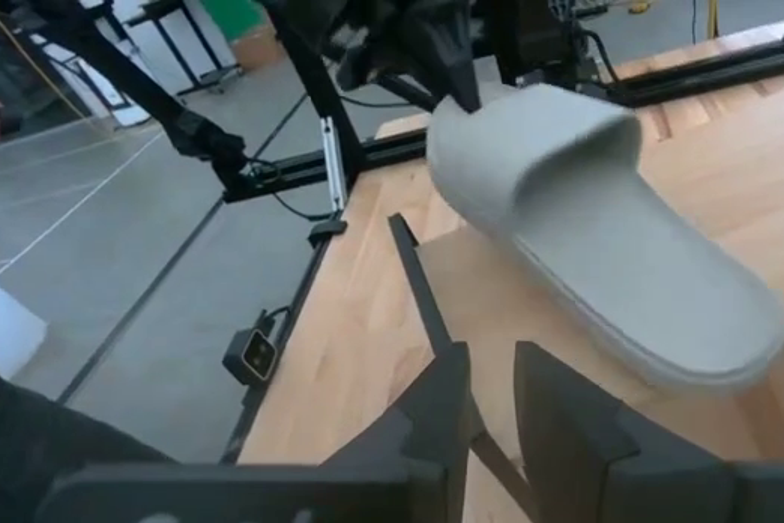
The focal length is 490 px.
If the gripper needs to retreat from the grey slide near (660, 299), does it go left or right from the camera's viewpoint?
Left

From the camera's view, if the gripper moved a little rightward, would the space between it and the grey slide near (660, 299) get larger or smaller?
Smaller

